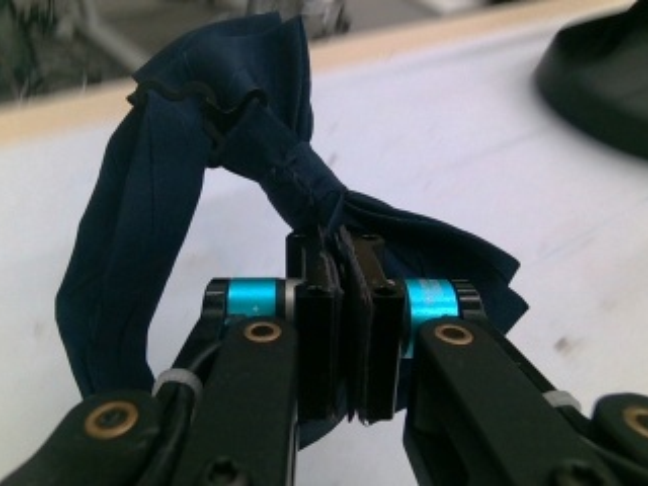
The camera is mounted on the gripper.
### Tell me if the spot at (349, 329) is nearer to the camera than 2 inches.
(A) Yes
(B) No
(B) No

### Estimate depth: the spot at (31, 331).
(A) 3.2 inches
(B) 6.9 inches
(B) 6.9 inches

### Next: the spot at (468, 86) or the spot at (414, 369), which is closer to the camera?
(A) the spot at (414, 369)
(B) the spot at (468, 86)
(A) the spot at (414, 369)

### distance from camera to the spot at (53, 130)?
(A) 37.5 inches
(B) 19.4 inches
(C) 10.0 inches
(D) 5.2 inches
(C) 10.0 inches

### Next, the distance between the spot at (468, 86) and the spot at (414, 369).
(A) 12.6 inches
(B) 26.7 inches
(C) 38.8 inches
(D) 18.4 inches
(A) 12.6 inches

